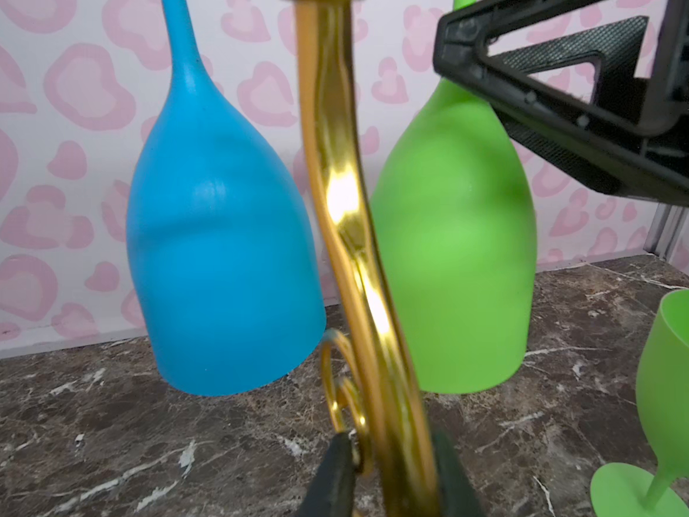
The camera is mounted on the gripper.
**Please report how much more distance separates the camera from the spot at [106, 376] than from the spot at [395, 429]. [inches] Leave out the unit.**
14.0

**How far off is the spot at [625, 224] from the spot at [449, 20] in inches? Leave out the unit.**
26.5

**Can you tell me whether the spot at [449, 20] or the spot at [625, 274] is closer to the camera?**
spot at [449, 20]

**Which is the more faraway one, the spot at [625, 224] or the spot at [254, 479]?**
spot at [625, 224]

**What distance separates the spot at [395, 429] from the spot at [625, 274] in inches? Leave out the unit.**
25.0

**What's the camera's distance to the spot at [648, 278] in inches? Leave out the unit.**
21.3

